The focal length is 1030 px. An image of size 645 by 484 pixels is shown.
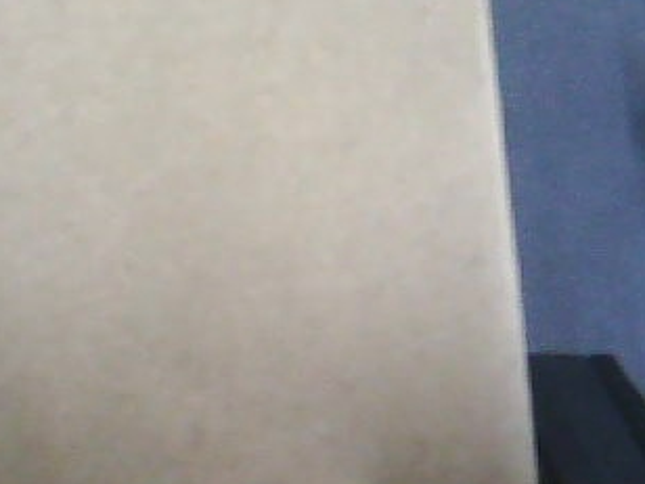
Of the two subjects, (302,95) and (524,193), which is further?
(524,193)

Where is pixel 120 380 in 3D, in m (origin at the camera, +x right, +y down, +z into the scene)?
(-0.015, 0.010, 0.080)

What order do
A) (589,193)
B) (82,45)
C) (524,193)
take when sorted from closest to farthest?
(82,45), (524,193), (589,193)

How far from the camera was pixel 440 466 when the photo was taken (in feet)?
0.267

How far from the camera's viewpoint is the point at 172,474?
0.263 feet

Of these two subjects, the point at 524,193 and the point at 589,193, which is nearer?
the point at 524,193

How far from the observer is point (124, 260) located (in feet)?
0.259

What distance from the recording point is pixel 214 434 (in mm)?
80

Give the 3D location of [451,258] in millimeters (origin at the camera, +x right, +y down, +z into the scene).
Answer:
(10, 1, 82)

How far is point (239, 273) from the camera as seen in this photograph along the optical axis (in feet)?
0.261

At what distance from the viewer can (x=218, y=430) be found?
8.0cm

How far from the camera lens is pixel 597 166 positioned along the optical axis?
0.457m

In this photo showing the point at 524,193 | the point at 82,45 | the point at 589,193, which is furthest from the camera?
the point at 589,193

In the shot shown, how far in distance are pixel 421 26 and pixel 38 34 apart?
3.0 cm

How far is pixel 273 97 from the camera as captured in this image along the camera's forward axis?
79 millimetres

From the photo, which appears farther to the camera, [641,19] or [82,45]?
[641,19]

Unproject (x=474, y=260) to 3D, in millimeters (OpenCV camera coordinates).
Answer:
(12, 1, 82)

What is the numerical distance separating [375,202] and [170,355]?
2.0 cm

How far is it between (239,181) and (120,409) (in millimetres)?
19

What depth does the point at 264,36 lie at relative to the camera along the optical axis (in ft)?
0.259

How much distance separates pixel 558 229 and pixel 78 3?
38.2 cm
